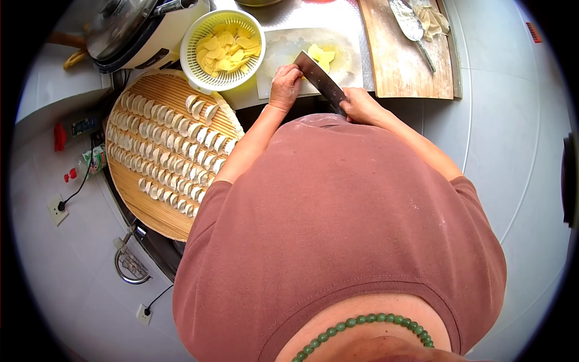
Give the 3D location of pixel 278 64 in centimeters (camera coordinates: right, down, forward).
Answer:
(-4.2, -30.5, 42.1)

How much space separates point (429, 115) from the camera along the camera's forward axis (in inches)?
25.52

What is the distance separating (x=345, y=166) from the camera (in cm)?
19.5

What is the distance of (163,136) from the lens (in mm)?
434

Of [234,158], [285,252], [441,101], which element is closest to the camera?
[285,252]

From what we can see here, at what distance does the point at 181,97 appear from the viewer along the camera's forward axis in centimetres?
40.5

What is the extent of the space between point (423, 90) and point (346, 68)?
273mm

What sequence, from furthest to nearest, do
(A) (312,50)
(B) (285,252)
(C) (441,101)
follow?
(C) (441,101)
(A) (312,50)
(B) (285,252)

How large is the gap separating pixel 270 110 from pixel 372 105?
0.751 ft

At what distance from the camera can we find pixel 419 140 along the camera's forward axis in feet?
0.963

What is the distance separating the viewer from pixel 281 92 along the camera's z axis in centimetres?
38.9

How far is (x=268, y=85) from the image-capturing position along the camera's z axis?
44.2cm

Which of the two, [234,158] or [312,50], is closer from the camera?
[234,158]

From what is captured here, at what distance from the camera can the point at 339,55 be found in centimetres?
40.8

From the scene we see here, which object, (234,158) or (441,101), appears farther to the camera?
(441,101)

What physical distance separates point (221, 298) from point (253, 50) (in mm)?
507

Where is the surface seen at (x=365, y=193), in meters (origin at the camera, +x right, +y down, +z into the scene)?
(0.069, 0.013, 0.171)

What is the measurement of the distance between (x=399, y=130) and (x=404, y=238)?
0.819ft

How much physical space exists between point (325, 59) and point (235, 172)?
14.39 inches

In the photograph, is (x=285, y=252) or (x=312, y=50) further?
(x=312, y=50)

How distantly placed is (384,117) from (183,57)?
477mm

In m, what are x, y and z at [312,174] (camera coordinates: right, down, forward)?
(0.020, -0.006, 0.197)

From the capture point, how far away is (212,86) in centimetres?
38.5
